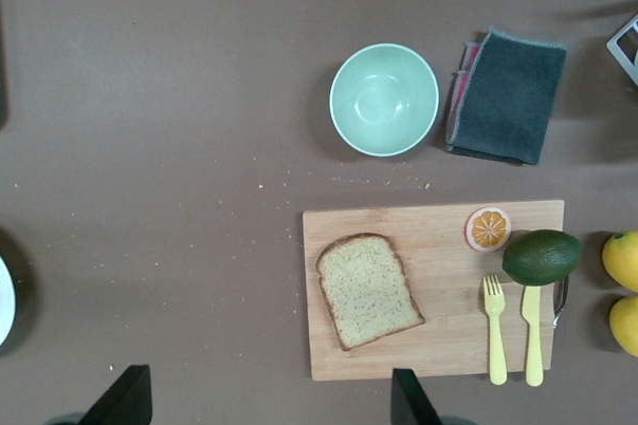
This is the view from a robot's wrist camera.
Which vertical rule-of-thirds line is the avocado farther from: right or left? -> Left.
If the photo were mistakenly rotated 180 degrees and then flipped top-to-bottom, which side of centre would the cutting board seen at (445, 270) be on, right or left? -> Left.
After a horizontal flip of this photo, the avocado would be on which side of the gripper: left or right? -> Left.
